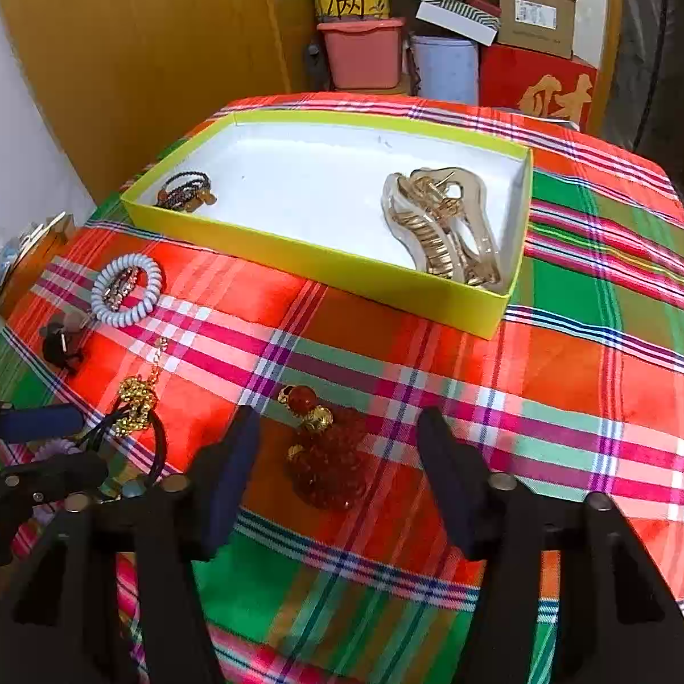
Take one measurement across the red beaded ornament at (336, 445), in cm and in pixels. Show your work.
Real size: about 3.4 cm
Edges: (286, 452), (368, 441)
Size in the image = sqrt((368 - 286)^2 + (452 - 441)^2) = 83 px
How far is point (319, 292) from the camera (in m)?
0.187
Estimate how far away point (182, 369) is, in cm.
17.1
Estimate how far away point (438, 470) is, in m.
0.092
